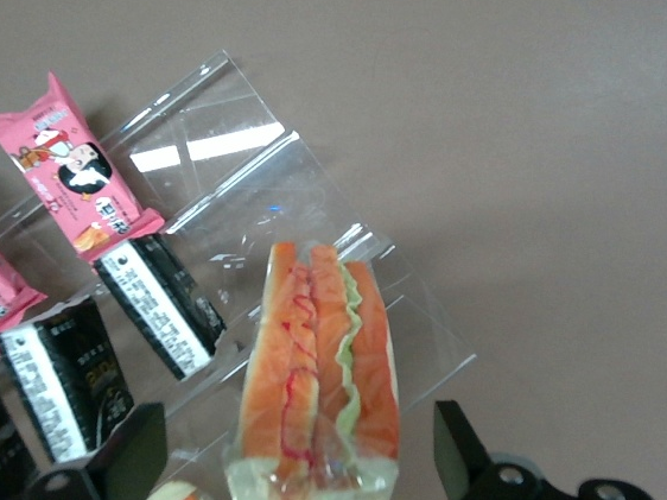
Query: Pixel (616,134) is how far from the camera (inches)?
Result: Pixel (616,134) sits about 15.3 in away.
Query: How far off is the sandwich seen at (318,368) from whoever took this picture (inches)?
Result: About 6.0 in from the camera.
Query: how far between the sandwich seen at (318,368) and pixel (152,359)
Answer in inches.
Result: Straight line: 10.2 in.
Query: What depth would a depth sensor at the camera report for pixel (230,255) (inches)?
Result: I'd estimate 14.4 in.
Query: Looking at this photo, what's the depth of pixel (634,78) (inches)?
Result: I'd estimate 15.1 in.
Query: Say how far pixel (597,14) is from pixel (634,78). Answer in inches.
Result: They're about 2.5 in apart.
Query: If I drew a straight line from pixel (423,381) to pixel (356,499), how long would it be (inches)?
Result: Just about 10.9 in.
